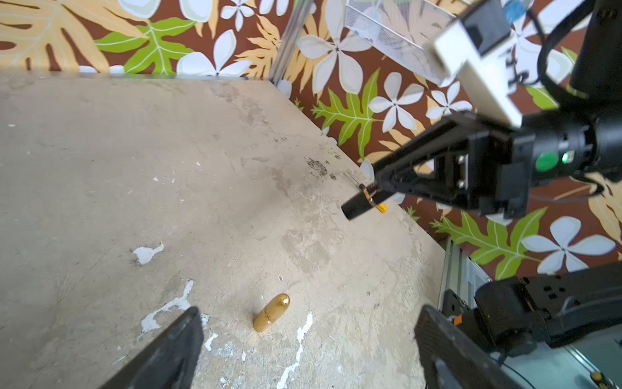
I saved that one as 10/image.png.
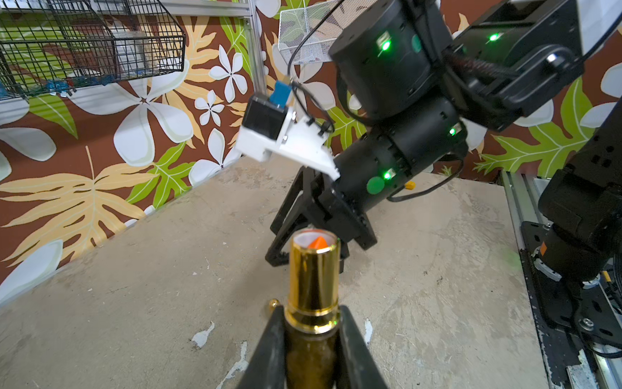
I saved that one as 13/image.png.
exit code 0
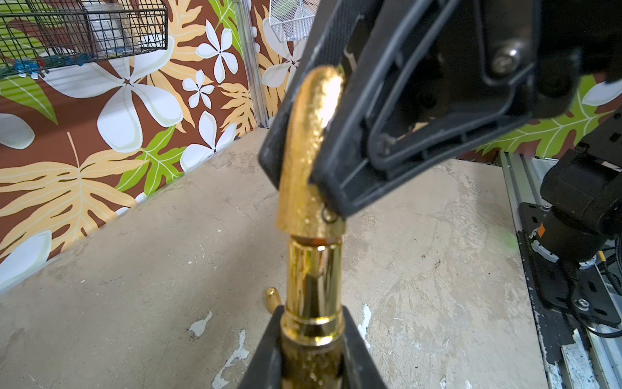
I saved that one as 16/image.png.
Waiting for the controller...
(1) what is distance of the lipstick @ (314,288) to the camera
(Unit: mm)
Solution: approx. 68 mm
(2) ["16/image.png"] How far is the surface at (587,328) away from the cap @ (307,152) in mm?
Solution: approx. 424 mm
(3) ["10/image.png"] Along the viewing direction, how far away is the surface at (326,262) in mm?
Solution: approx. 412 mm
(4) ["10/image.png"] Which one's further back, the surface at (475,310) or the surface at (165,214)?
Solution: the surface at (475,310)
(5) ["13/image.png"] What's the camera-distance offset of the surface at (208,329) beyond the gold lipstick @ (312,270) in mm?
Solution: approx. 261 mm
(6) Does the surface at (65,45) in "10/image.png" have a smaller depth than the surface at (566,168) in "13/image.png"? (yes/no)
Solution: no
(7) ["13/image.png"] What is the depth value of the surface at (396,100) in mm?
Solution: approx. 167 mm
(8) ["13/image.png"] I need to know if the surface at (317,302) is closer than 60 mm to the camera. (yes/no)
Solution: no
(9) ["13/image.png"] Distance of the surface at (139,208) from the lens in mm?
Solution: approx. 578 mm
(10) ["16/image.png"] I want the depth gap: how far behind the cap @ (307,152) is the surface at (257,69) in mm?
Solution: approx. 733 mm
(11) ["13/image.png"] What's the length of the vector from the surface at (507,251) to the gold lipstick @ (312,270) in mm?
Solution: approx. 468 mm
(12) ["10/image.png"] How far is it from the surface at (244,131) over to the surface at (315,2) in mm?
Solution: approx. 465 mm
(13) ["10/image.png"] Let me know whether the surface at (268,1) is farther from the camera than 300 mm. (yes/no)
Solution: yes
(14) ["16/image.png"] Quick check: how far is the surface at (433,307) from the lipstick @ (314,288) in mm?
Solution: approx. 315 mm
